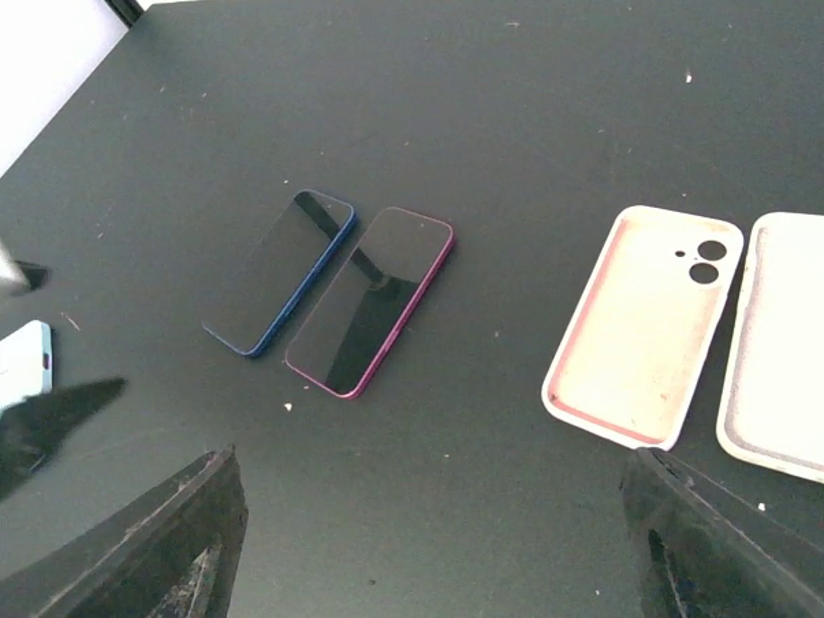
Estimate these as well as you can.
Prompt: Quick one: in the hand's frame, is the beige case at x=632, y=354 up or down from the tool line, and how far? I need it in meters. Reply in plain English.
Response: In the gripper frame, the vertical correction needed to align with the beige case at x=632, y=354 is 0.097 m down.

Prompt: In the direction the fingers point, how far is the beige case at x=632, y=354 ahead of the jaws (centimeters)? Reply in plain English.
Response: To be level with the beige case at x=632, y=354, the gripper must still advance 19.4 cm.

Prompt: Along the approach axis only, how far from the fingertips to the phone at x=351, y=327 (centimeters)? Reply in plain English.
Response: The approach-axis offset between the TCP and the phone at x=351, y=327 is 26.0 cm.

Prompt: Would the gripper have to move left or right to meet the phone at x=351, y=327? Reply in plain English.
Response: Relative to the end effector, the phone at x=351, y=327 falls on the left.

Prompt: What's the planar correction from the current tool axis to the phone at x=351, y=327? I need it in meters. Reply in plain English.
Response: To center the phone at x=351, y=327 on the tool axis, the gripper moves 0.055 m to the left and 0.118 m down.

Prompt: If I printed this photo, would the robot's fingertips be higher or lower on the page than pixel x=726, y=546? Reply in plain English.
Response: The robot's fingertips are higher in the photo.

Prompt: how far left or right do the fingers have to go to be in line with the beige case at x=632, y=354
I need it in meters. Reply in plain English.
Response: The arm's lateral step to align the jaws with the beige case at x=632, y=354 is 0.118 m to the right.

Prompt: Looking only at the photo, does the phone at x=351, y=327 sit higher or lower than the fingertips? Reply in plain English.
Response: The phone at x=351, y=327 is higher in the photo.

